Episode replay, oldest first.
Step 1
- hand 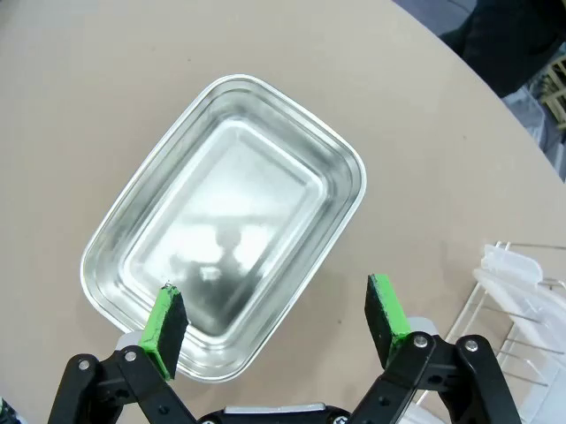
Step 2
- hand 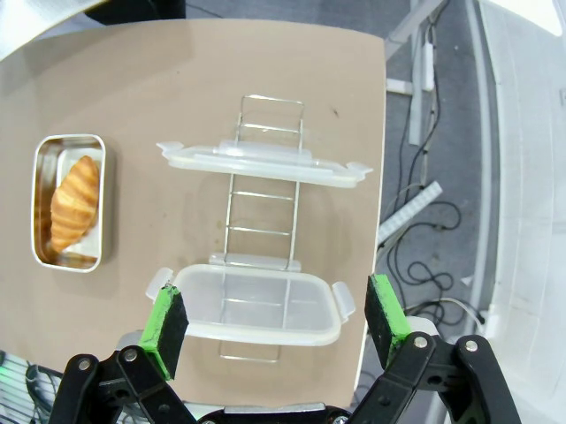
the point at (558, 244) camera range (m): 1.079
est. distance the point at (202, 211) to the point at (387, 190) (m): 1.273
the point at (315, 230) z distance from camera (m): 0.442
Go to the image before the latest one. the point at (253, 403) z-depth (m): 0.230
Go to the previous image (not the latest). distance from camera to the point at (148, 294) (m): 0.229
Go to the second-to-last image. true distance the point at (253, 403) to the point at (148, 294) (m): 0.121
